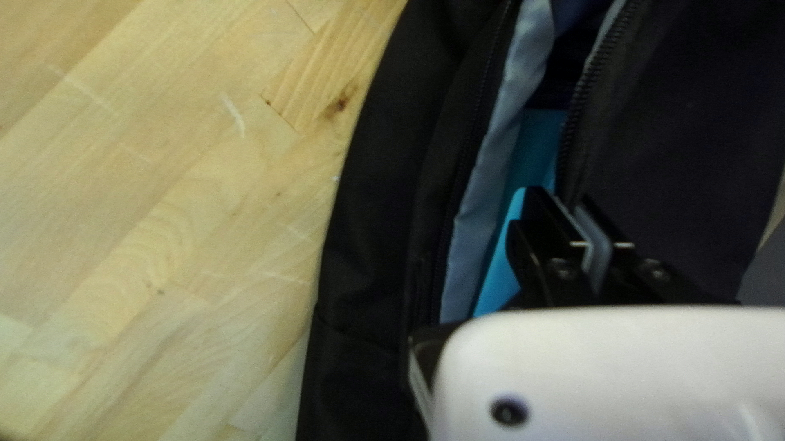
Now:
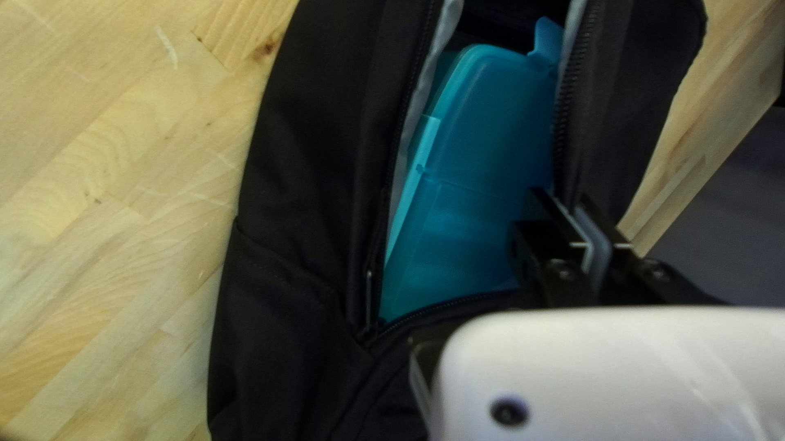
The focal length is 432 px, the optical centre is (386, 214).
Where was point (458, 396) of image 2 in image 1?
on the gripper
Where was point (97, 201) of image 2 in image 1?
[160, 292]
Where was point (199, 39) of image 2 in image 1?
[267, 103]
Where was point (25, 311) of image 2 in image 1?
[84, 421]
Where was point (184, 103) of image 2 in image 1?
[252, 174]
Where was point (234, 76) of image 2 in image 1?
[304, 138]
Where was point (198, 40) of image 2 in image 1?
[266, 103]
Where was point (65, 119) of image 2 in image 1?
[125, 206]
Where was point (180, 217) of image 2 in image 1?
[248, 299]
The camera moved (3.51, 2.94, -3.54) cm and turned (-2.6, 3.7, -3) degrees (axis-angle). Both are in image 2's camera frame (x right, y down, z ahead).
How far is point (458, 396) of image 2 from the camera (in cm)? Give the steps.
Same point in image 1: it moves with the camera, so can't triangulate
Depth by eye ~ 6.9 cm
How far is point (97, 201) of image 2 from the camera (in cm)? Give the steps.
Same point in image 1: (160, 292)
Lens distortion: small
With the camera's turn undone = (160, 292) rotated by (2.6, -3.7, 3) degrees = (121, 261)
Shift in y = 261 - 201 = 60 px
Pixels from centre = 261 - 214 = 47 px
Depth = (focal length * move down - pixels from centre * move ahead) / shift = (432 * 2.94 - 47 * (-3.54)) / 60 = (1270.08 - (-166.38)) / 60 = 1436.46 / 60 = 23.9 cm
